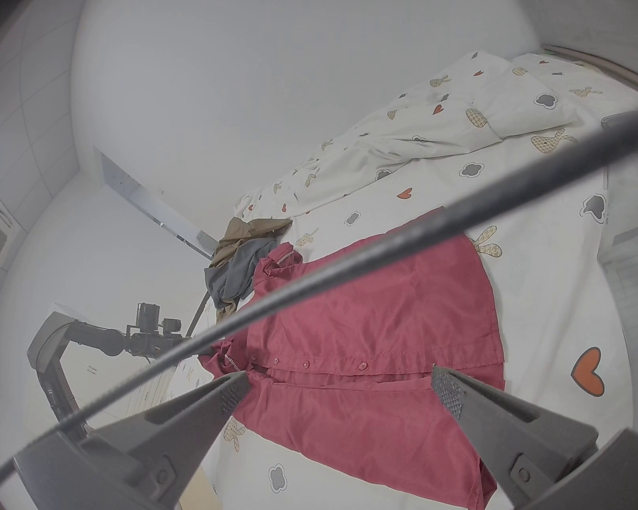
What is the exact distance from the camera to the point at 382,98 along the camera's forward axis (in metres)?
0.76

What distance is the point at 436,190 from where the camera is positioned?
1.107ft

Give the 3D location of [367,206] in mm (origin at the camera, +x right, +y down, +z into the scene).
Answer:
(115, -118, 482)

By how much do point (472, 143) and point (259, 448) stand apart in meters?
0.68

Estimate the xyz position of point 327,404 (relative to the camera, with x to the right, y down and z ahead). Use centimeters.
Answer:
(0.7, 18.2, 21.4)

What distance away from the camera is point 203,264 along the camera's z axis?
134.72 inches

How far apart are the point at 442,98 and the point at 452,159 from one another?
347 mm

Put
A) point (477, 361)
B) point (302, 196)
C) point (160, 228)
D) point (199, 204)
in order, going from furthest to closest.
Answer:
point (160, 228) → point (199, 204) → point (302, 196) → point (477, 361)

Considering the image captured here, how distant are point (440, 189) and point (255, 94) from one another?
1082 millimetres

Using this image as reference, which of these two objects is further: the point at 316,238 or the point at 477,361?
the point at 316,238

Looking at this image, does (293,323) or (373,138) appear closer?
(293,323)

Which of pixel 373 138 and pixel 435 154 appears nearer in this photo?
pixel 435 154

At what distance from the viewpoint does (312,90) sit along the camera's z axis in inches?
32.71

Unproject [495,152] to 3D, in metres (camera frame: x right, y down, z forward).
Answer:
(0.315, -0.197, 0.276)

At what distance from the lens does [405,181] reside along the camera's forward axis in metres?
0.43

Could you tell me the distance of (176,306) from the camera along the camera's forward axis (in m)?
2.90

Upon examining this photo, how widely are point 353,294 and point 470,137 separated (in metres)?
0.37

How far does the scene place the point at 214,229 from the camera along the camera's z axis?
214.0cm

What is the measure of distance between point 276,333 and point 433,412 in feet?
1.13

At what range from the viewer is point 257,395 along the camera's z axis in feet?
1.09

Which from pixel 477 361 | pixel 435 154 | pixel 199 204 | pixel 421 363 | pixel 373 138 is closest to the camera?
pixel 477 361

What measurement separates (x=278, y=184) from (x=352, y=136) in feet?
1.62

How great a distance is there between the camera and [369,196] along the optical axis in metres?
0.50
